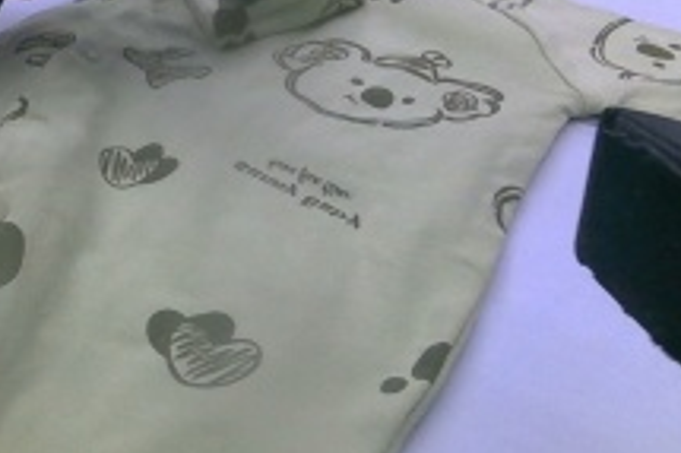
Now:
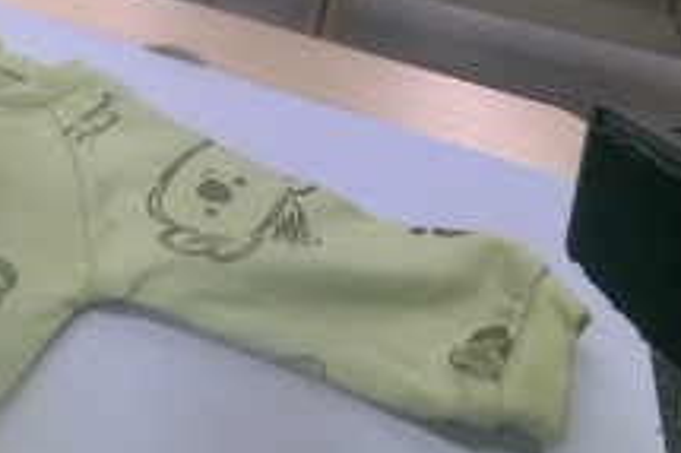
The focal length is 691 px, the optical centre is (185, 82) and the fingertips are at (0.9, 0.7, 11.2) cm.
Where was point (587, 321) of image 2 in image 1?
out of view
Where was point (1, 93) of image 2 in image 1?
out of view
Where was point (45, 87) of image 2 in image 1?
out of view
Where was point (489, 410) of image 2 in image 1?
out of view
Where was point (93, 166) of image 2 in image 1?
[535, 25]
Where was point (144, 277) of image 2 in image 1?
[627, 95]
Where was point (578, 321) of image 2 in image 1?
out of view
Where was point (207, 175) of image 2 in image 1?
[640, 41]
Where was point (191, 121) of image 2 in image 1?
[600, 6]
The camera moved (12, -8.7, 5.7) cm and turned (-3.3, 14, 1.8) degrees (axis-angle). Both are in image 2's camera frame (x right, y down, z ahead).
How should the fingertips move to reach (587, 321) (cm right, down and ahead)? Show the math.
Same point in image 1: out of view, so can't triangulate
Estimated depth ≈ 23.8 cm
Right of the camera ≈ 14.0 cm
Down from the camera ≈ 8.3 cm
From the fingertips = (right, down, depth) - fingertips = (14.0, 8.3, 23.8) - (0.9, 0.7, 11.2) = (13.1, 7.6, 12.6) cm
If I closed now, would that point be between the fingertips? no
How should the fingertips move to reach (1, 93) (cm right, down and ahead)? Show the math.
Same point in image 1: out of view, so can't triangulate
Estimated depth ≈ 33.2 cm
Right of the camera = (x - centre x) · depth / focal length = (1 - 185) · 33.2 / 691 = -8.8 cm
Down from the camera = (y - centre y) · depth / focal length = (93 - 82) · 33.2 / 691 = 0.5 cm
From the fingertips = (right, down, depth) - fingertips = (-8.8, 0.5, 33.2) - (0.9, 0.7, 11.2) = (-9.7, -0.2, 22.0) cm
If I closed now, would that point be between the fingertips? no
